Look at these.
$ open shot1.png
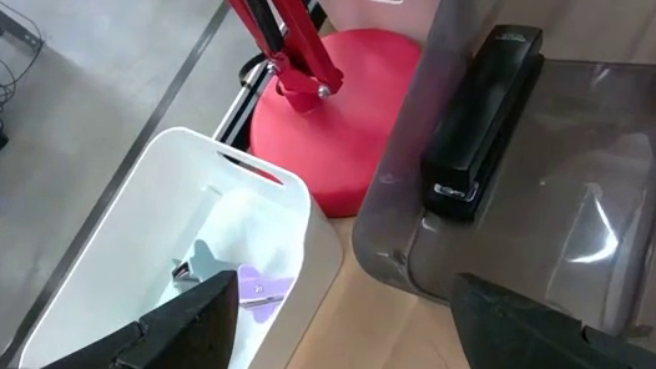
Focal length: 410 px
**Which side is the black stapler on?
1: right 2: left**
1

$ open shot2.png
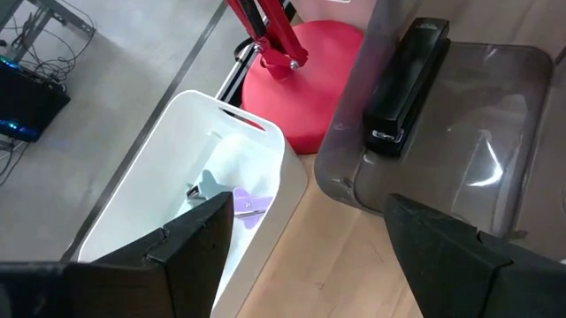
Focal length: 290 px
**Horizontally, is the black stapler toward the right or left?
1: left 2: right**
2

